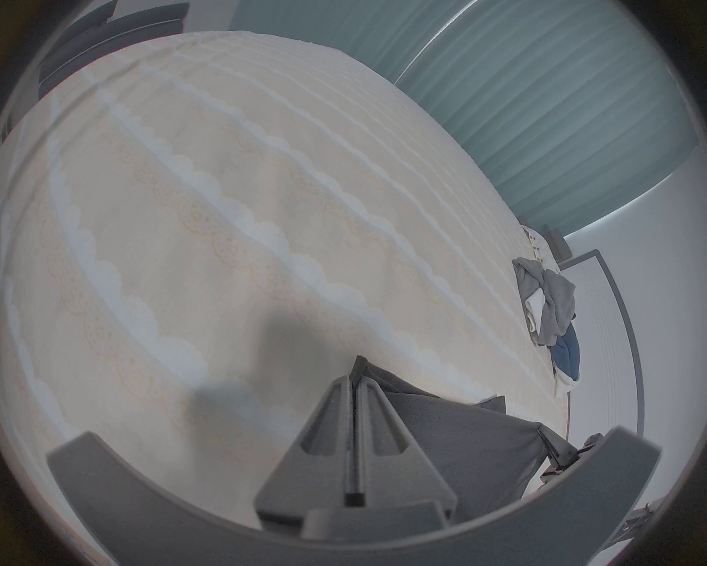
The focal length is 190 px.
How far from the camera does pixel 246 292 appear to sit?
87 mm

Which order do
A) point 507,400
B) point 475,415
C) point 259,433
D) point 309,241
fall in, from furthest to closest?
point 507,400
point 475,415
point 309,241
point 259,433

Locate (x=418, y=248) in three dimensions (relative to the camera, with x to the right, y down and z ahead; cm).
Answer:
(6.2, -3.3, 17.3)

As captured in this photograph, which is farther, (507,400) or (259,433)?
(507,400)

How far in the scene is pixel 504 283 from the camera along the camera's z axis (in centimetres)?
29.7

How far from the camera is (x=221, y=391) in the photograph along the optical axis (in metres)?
0.067

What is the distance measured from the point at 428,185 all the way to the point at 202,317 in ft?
0.979

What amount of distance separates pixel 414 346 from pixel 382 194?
0.466 feet

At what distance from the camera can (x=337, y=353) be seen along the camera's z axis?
101mm

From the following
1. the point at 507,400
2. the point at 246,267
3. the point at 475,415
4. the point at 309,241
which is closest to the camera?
the point at 246,267

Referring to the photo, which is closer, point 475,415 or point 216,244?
point 216,244

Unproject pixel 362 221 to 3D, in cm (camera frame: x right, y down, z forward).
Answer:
(0.8, -4.9, 14.6)

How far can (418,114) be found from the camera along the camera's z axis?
545 mm

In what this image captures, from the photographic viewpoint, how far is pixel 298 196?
0.123m

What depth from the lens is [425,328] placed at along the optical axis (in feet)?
0.466

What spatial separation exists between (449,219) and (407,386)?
22.7cm

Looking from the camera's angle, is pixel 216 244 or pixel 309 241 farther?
pixel 309 241

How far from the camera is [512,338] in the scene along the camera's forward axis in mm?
244

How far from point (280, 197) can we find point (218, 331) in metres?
0.090

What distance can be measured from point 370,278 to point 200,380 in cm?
11.3

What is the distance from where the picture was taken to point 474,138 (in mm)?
917

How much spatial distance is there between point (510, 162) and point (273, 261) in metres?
1.589

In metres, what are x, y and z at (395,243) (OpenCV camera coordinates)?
(0.037, -0.034, 0.158)
